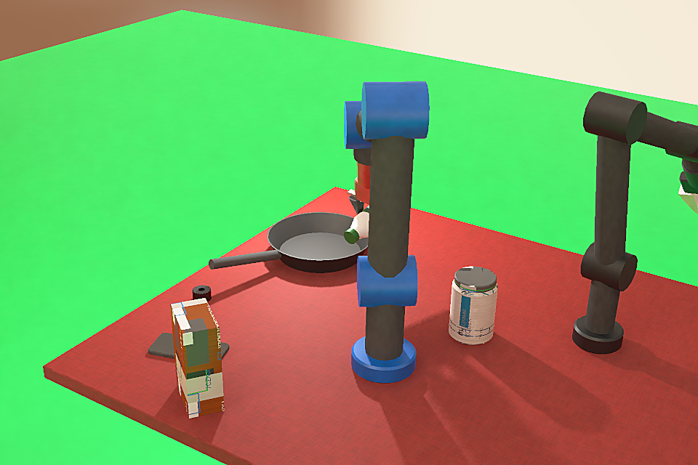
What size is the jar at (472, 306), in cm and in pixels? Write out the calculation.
Physical size ~ 15.1 cm
Opposite edges: (469, 344), (476, 266)
Size in the image = sqrt((476 - 469)**2 + (344 - 266)**2) = 78 px
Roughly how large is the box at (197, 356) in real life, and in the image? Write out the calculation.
Physical size ~ 19.5 cm
Opposite edges: (193, 300), (203, 414)
Size in the image = sqrt((203 - 193)**2 + (414 - 300)**2) = 114 px
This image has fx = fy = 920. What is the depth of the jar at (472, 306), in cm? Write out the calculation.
Depth = focal length * physical size / size in the image = 920 * 15.1 / 78 = 178.1 cm
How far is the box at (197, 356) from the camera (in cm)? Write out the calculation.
Depth = focal length * physical size / size in the image = 920 * 19.5 / 114 = 157.4 cm
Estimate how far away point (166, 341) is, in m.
1.751
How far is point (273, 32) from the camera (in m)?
7.206
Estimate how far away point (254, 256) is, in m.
1.966
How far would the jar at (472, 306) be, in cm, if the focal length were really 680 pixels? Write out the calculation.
Depth = focal length * physical size / size in the image = 680 * 15.1 / 78 = 131.6 cm
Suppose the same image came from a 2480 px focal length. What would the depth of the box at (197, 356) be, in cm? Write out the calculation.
Depth = focal length * physical size / size in the image = 2480 * 19.5 / 114 = 424.2 cm
